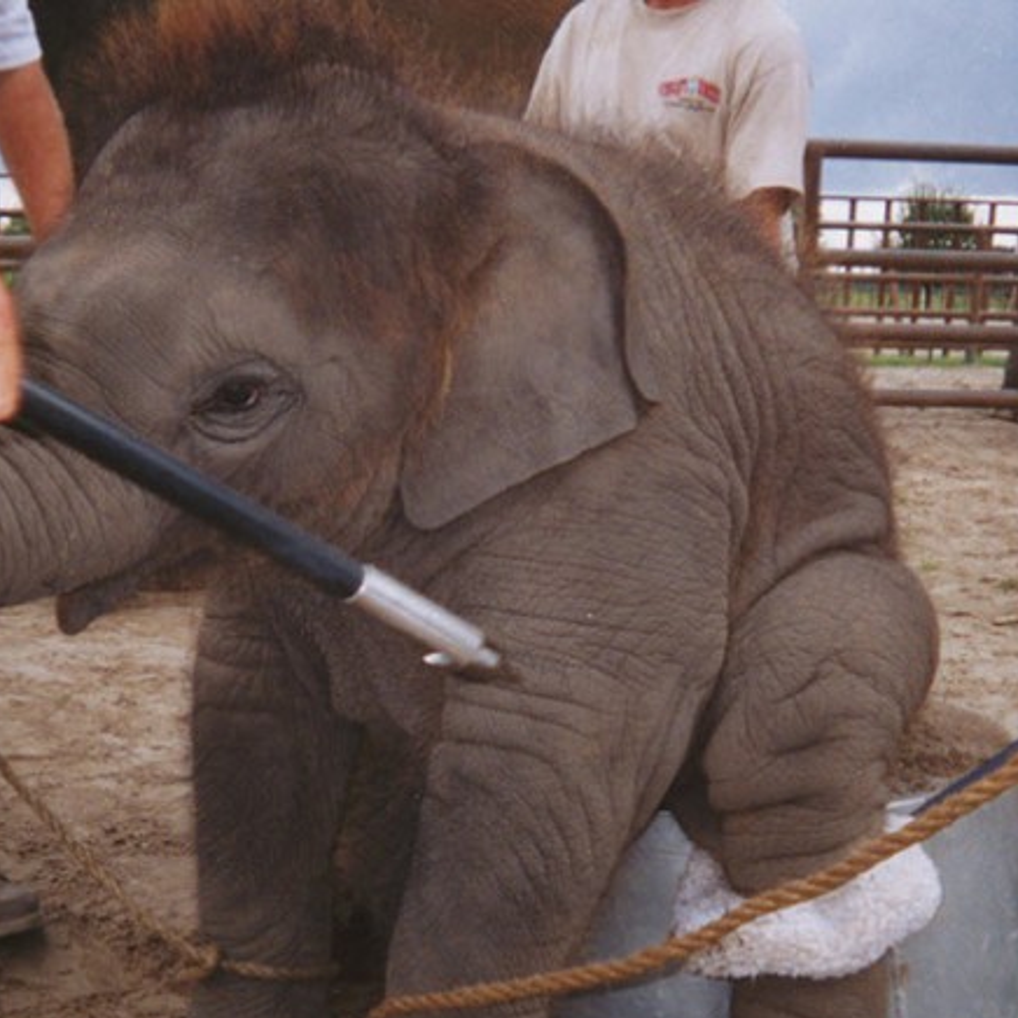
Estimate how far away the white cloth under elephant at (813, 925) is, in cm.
225.6
